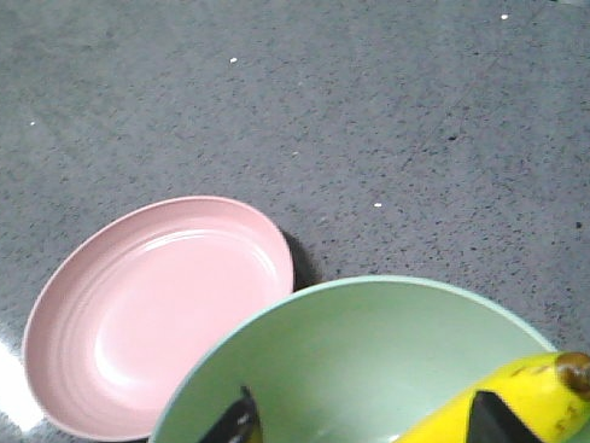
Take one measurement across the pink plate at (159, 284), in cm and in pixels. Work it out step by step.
Actual size ≈ 19.1 cm
Edges: (45, 411), (247, 205)
Size in pixels = sqrt((247 - 45)^2 + (411 - 205)^2) = 289 px
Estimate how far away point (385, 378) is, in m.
0.322
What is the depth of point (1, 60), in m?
0.733
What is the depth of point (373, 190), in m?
0.460
